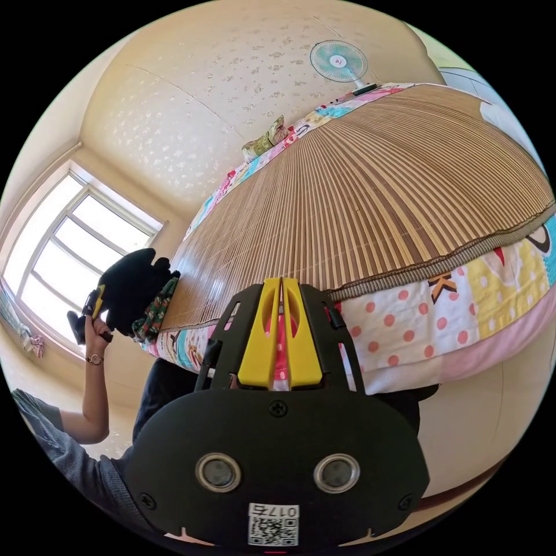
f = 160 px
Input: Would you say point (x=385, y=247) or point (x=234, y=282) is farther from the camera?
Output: point (x=234, y=282)
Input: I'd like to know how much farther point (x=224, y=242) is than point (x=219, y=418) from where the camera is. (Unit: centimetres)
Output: 53.6 centimetres
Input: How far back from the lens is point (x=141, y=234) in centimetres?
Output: 195.6 centimetres
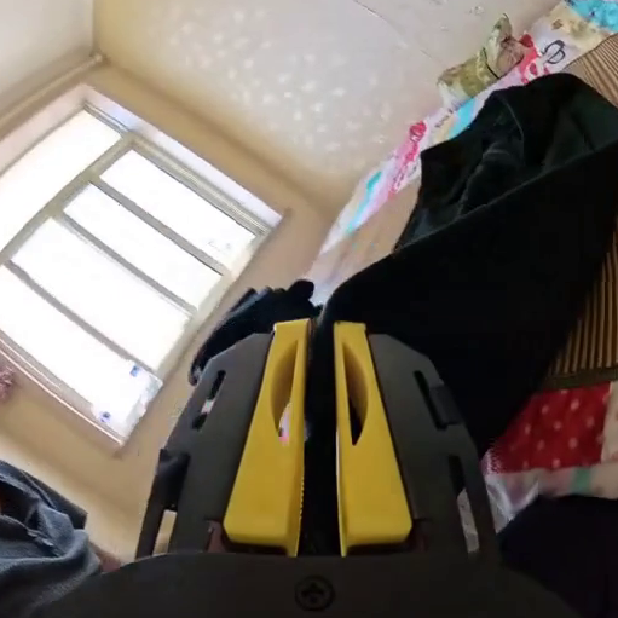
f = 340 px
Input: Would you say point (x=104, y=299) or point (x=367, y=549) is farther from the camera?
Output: point (x=104, y=299)
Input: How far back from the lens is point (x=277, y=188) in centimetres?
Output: 282.9 centimetres
